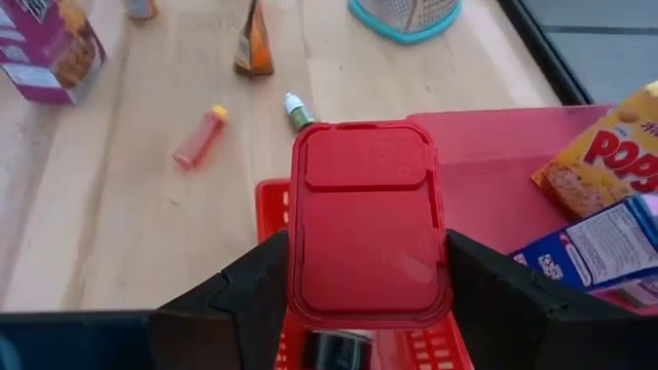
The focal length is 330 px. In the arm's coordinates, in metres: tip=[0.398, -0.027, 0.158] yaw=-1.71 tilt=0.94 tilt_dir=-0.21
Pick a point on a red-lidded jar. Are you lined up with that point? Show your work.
Red-lidded jar: at (367, 218)
Spot straight below the gripper: (362, 243)
Gap right in the picture: about 0.000 m
Gap up in the picture: about 0.002 m
Picture right, in the arm's axes = (cos(yaw), sin(yaw)) = (cos(-1.71), sin(-1.71)) = (-0.139, -0.990)
Picture up, in the arm's axes = (-sin(yaw), cos(yaw)) = (0.990, -0.139)
Move = gap right * picture right + gap up * picture up = 0.000 * (-0.139, -0.990) + 0.002 * (0.990, -0.139) = (0.002, 0.000) m
New position = tip + move = (0.398, -0.027) + (0.002, 0.000) = (0.400, -0.027) m
Distance to move = sqrt(0.002^2 + 0.000^2) = 0.002 m
Lined up (within 0.02 m)? 0.002 < 0.02, so yes
